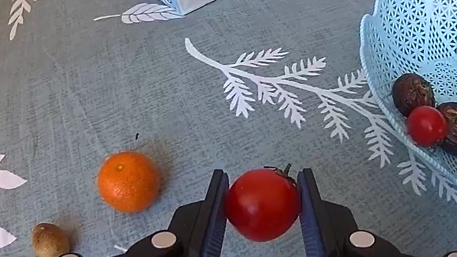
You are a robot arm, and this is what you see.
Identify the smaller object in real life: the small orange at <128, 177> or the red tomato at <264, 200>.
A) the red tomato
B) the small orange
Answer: A
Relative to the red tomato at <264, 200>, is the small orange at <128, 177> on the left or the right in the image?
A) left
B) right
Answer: A
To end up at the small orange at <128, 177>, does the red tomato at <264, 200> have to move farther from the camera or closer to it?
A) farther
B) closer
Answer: A
